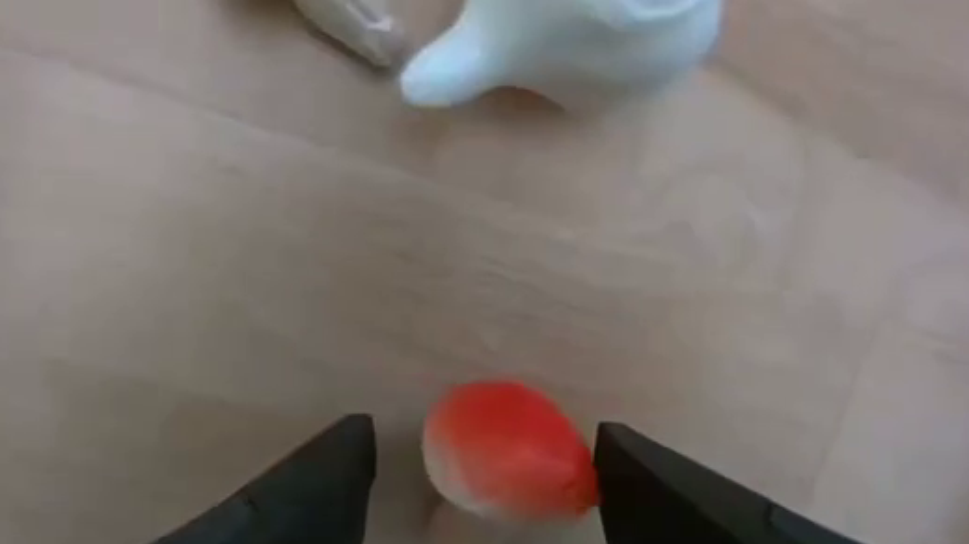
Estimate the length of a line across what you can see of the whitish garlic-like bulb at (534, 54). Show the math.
Physical span ≈ 3.9 cm
Opposite edges: (416, 54), (707, 54)
Span in the image = 707 - 416 = 291 px
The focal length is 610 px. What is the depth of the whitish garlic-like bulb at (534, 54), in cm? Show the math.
Depth = focal length * physical span / span in the image = 610 * 3.9 / 291 = 8.2 cm
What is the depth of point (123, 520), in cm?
10.1
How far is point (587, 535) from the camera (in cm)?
11.2
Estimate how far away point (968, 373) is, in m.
0.12
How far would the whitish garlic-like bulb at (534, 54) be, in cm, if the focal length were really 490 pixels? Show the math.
Depth = focal length * physical span / span in the image = 490 * 3.9 / 291 = 6.6 cm
